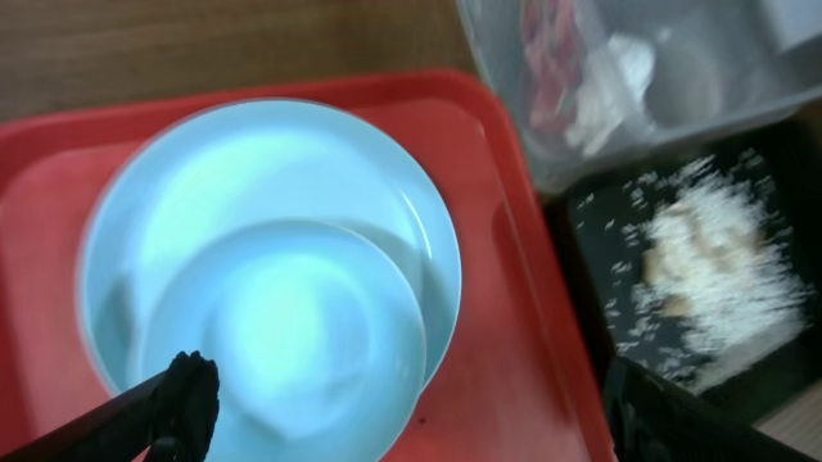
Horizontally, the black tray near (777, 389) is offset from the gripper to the right.
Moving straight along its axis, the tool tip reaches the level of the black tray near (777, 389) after 0.145 m.
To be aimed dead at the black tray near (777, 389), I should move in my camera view down.
